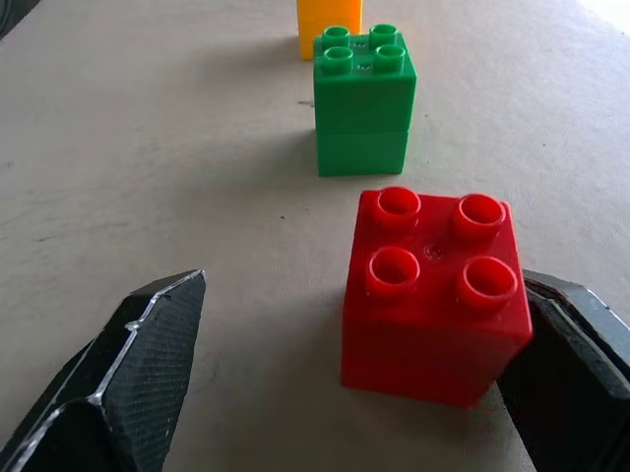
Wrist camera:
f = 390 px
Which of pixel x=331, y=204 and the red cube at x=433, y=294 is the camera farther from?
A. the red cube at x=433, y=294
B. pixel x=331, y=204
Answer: B. pixel x=331, y=204
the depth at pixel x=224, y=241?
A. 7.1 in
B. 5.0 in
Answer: B. 5.0 in
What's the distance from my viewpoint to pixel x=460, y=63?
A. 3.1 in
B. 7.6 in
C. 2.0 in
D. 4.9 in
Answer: B. 7.6 in
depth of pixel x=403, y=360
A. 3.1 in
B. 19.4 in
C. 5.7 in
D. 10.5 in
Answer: A. 3.1 in
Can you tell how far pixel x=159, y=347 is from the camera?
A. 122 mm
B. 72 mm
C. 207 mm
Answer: B. 72 mm
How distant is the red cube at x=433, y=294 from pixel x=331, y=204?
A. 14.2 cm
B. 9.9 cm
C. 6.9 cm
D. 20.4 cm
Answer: C. 6.9 cm
